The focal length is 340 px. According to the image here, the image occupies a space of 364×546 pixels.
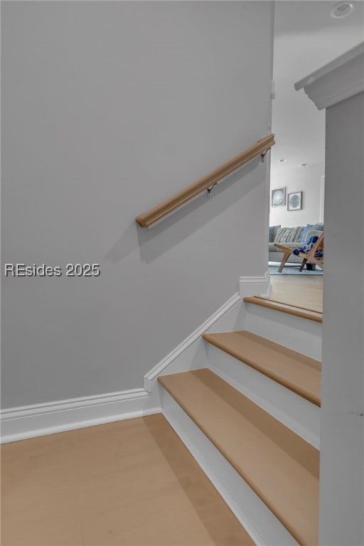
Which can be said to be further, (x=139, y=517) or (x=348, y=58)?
(x=139, y=517)

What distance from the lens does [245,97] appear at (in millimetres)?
2053

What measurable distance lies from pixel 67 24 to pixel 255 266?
5.32ft

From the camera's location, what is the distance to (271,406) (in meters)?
1.45

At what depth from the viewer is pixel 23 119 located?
5.18 feet

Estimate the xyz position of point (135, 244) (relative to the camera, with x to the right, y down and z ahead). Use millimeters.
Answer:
(-250, -151, 1830)

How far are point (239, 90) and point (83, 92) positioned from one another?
92 cm

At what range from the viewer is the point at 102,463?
1.47 meters

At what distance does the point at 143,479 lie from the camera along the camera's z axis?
1363 millimetres

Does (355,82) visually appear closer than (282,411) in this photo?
Yes

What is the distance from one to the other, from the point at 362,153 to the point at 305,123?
17.7 feet

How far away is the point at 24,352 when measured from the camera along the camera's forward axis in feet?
5.38

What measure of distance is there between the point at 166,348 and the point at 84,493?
0.81 meters

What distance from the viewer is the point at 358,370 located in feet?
2.01

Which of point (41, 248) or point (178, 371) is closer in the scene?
point (41, 248)

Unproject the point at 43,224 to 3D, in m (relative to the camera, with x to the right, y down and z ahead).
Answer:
(-0.67, -0.23, 1.64)

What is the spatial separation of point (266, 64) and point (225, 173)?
80 centimetres

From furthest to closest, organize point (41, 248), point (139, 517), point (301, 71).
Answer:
point (301, 71) → point (41, 248) → point (139, 517)

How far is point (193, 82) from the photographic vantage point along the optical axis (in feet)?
6.29

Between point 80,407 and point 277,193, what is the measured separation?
27.5 feet

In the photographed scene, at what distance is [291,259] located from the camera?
562cm

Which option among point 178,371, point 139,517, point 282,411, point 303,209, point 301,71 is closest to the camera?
point 139,517

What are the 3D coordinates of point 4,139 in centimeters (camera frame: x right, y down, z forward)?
(-81, -61, 155)
